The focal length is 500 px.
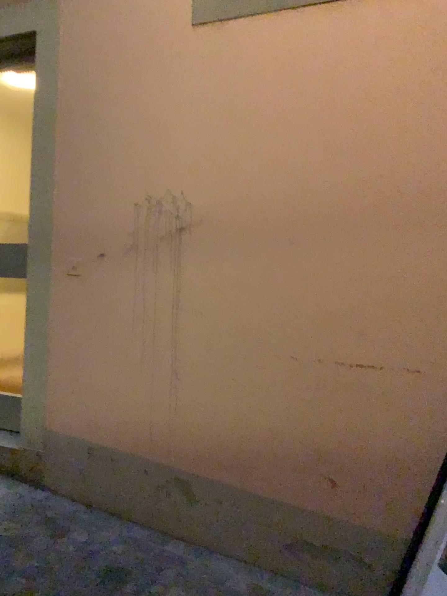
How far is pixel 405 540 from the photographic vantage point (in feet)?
6.27

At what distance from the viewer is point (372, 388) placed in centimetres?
196

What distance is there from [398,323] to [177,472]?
3.96 ft

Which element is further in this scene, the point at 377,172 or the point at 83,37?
the point at 83,37

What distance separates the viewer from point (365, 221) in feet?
6.49

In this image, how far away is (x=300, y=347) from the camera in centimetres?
208

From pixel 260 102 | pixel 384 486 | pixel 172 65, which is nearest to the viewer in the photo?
pixel 384 486

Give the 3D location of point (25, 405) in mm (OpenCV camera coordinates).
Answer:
(-1035, 597, 2609)

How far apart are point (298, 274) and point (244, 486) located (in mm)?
957

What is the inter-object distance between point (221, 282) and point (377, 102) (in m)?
0.97

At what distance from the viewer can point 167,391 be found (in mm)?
2326

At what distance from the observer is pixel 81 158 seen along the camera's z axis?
2.54m

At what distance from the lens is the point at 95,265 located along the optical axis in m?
2.50

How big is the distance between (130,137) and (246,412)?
1417 millimetres

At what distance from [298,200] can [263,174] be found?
0.20 m

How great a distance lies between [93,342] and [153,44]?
4.86ft

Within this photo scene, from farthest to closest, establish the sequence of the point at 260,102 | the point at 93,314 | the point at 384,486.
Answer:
1. the point at 93,314
2. the point at 260,102
3. the point at 384,486

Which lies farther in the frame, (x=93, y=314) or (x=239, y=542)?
(x=93, y=314)

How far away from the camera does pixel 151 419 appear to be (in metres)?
2.36

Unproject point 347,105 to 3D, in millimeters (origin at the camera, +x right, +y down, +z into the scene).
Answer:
(503, -756, 2010)

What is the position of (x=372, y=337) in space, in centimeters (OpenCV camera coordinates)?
(59, 18, 197)

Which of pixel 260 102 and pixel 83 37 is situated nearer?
pixel 260 102

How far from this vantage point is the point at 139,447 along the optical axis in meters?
2.39
